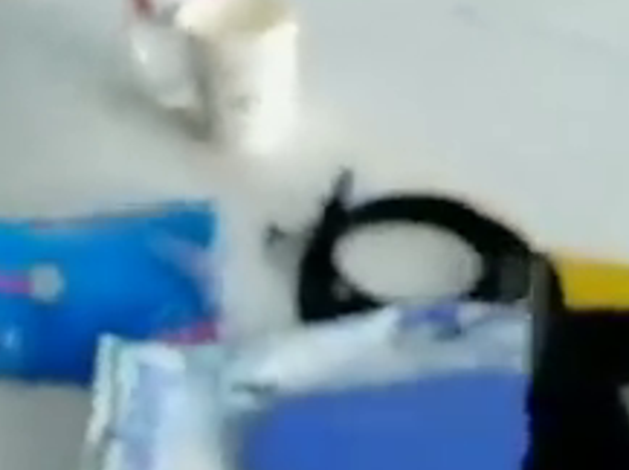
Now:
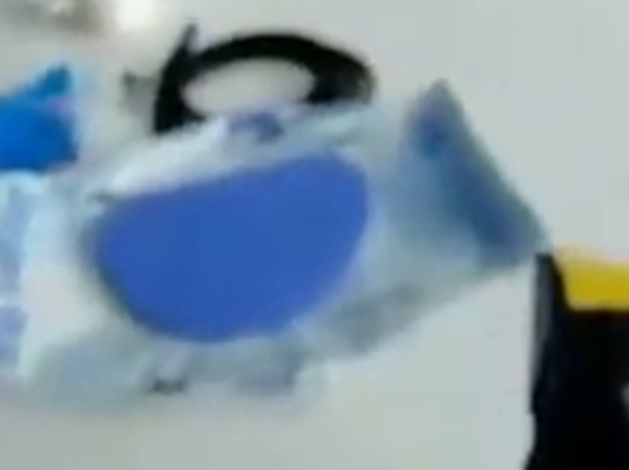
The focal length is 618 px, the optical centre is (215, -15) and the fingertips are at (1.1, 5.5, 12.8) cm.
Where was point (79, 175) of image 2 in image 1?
[221, 353]
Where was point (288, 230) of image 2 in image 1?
[463, 447]
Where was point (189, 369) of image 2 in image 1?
out of view
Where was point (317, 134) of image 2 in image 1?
[498, 340]
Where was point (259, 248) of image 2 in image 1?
out of view
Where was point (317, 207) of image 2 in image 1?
[495, 422]
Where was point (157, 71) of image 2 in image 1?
[307, 227]
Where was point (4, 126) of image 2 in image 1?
[122, 267]
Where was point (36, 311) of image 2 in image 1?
out of view
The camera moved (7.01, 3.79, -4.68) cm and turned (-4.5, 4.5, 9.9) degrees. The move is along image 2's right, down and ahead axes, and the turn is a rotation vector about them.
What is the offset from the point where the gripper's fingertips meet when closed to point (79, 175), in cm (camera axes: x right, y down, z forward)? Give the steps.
Same point in image 1: (221, 353)
Lens distortion: too large to triangulate
Depth by eye ~ 26.3 cm
Right of the camera ~ -6.1 cm
Down from the camera ~ 8.5 cm
Offset = (right, down, depth) - fingertips = (-6.1, 8.5, 26.3) - (1.1, 5.5, 12.8) = (-7.2, 3.0, 13.5) cm
Would the fingertips close on that exact spot? no
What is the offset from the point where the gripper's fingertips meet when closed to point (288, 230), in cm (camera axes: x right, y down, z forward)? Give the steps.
Same point in image 1: (463, 447)
Lens distortion: too large to triangulate
Depth by eye ~ 21.5 cm
Right of the camera ~ 2.7 cm
Down from the camera ~ 9.1 cm
Offset = (right, down, depth) - fingertips = (2.7, 9.1, 21.5) - (1.1, 5.5, 12.8) = (1.6, 3.6, 8.7) cm
Would the fingertips close on that exact spot? no
